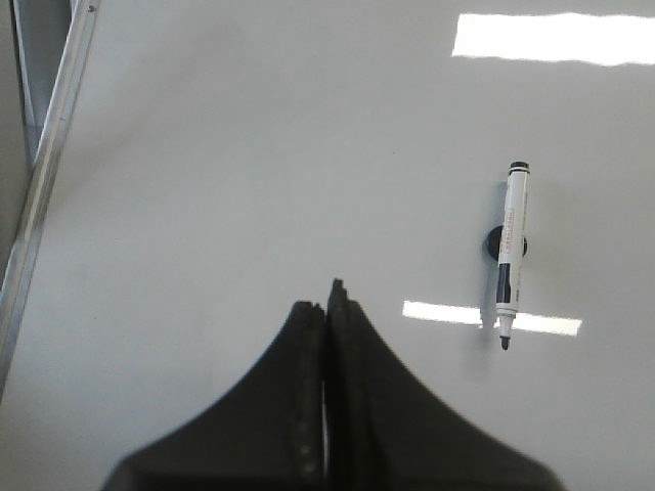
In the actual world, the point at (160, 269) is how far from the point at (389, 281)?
17.8 centimetres
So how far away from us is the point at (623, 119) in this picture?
40.0 centimetres
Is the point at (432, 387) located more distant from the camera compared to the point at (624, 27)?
no
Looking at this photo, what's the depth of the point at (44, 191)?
41.4 centimetres
